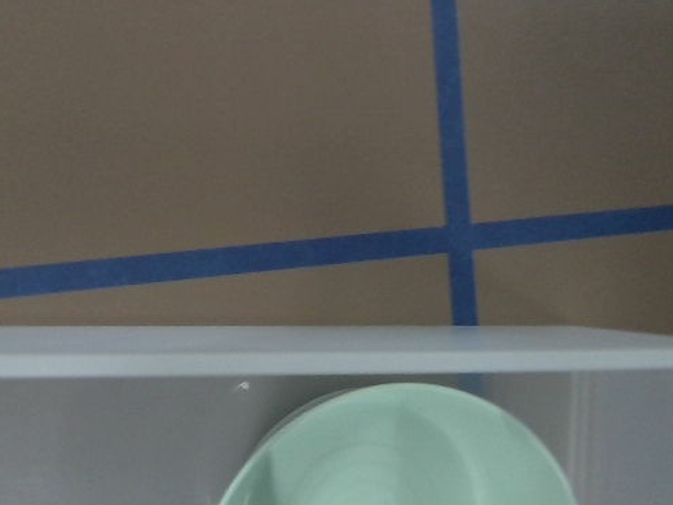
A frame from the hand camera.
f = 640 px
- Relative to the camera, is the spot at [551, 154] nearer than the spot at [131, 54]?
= no
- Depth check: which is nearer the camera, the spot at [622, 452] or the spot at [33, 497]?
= spot at [33, 497]
